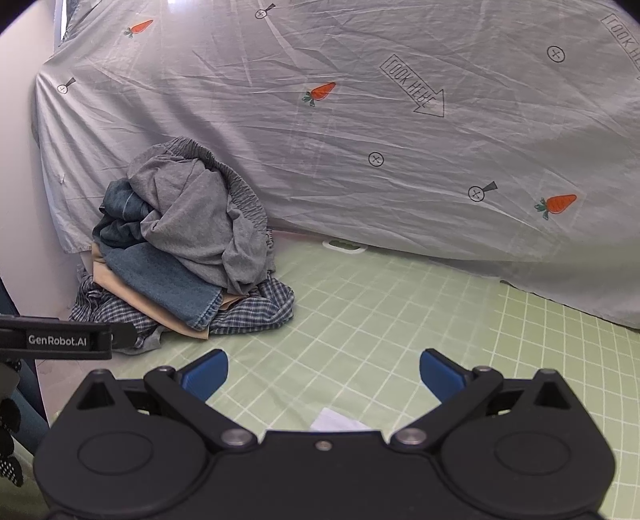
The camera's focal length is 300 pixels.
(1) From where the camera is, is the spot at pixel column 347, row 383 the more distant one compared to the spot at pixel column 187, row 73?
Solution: no
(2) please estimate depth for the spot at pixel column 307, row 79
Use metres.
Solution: 0.496 meters
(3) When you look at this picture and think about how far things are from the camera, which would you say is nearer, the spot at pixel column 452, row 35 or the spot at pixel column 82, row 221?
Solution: the spot at pixel column 452, row 35
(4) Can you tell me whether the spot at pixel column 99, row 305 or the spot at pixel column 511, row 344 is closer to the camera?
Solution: the spot at pixel column 511, row 344
